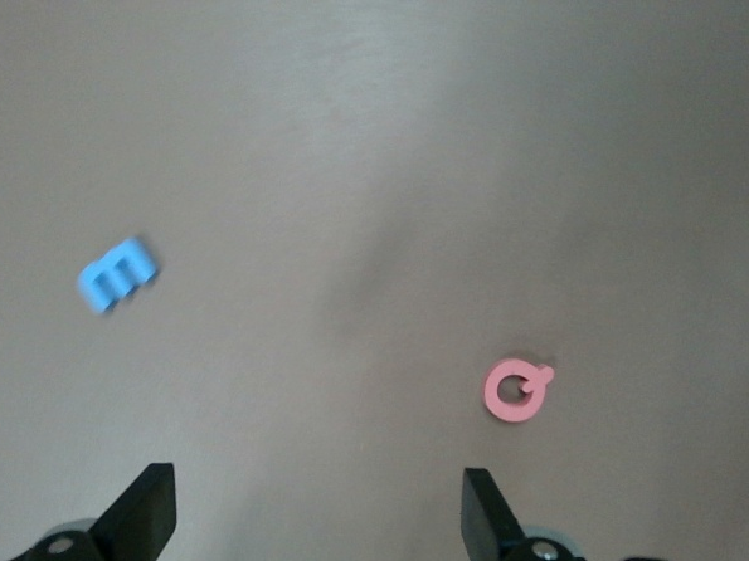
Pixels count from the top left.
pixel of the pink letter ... (518,388)
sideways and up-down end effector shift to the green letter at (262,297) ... No green letter visible.
